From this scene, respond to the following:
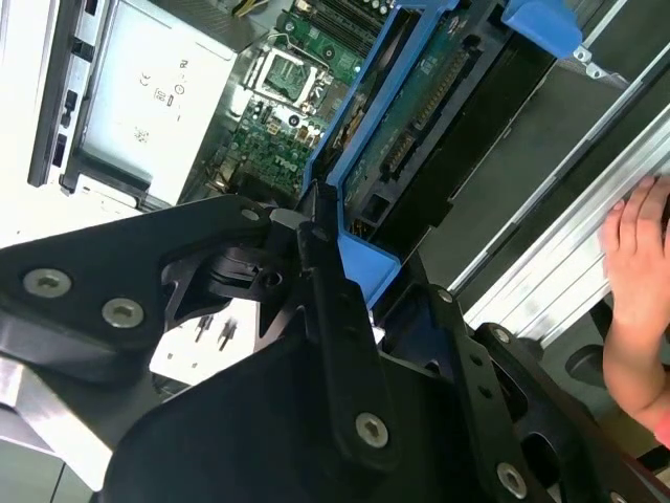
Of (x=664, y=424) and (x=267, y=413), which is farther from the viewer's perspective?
(x=664, y=424)

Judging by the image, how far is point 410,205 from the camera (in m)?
0.123

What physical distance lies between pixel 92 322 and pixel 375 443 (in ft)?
0.151

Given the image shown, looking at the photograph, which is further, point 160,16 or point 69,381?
point 160,16

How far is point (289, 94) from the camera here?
0.416 meters

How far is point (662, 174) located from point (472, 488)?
56.3cm

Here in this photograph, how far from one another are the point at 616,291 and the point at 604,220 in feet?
0.333

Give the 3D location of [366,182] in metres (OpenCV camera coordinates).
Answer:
(0.011, -0.021, 0.129)

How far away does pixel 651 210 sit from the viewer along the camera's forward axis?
467 mm

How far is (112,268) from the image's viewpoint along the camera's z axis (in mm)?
73

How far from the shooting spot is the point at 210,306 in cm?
10.4

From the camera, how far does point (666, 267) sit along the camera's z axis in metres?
0.474

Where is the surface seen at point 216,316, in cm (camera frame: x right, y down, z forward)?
(-16.8, 9.7, 59.7)

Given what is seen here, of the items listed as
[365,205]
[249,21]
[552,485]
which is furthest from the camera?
[249,21]

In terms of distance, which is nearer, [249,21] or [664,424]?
[249,21]

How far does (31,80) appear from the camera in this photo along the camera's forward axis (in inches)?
16.96

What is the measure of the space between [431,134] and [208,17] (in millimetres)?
268

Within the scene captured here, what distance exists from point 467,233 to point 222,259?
32.3 centimetres

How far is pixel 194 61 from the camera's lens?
272mm

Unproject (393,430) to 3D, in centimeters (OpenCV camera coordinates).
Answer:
(0.9, 2.8, 6.4)

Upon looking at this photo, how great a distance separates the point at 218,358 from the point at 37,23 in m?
0.479

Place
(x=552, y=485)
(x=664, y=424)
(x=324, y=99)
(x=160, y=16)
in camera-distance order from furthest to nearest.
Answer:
(x=664, y=424) → (x=324, y=99) → (x=160, y=16) → (x=552, y=485)

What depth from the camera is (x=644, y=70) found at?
26.3cm
